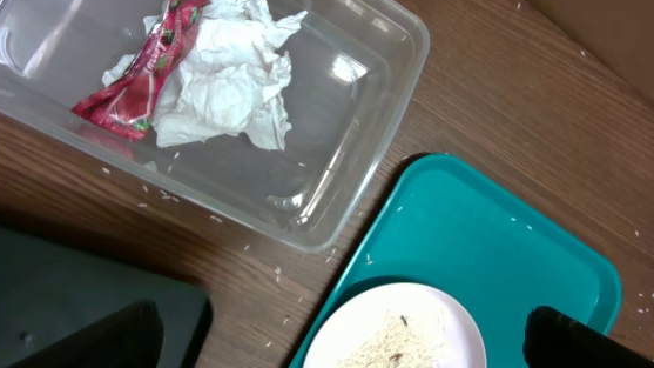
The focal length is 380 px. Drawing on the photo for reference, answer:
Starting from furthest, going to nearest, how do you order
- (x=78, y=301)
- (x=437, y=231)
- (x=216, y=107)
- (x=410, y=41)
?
(x=437, y=231)
(x=78, y=301)
(x=216, y=107)
(x=410, y=41)

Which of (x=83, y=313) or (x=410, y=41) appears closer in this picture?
(x=410, y=41)

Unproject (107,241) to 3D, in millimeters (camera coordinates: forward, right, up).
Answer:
(333, -187, -49)

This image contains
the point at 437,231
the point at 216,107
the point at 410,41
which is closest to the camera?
the point at 410,41

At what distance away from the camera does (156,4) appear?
333 millimetres

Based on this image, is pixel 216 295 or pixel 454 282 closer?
pixel 216 295

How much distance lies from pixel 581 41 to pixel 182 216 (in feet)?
1.503

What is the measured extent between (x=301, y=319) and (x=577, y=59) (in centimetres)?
41.2

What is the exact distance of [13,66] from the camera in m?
0.315

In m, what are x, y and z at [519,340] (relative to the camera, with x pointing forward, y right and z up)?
(0.406, 0.212, -0.172)

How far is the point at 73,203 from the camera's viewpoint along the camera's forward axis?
0.328 meters

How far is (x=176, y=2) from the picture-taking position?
0.860 feet

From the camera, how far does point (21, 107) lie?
0.304 m

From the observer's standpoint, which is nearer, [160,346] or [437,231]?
[160,346]

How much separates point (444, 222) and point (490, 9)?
23.0 cm

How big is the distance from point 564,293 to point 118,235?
0.461m

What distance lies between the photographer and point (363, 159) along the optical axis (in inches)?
13.10

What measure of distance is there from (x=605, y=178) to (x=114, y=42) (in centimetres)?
52.4

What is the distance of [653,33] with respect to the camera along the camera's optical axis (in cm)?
35.2

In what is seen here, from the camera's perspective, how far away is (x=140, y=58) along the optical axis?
0.285 m

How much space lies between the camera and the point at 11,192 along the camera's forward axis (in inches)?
12.60

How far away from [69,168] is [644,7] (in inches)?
20.78

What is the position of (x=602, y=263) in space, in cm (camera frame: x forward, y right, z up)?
(40.9, 30.9, -8.9)
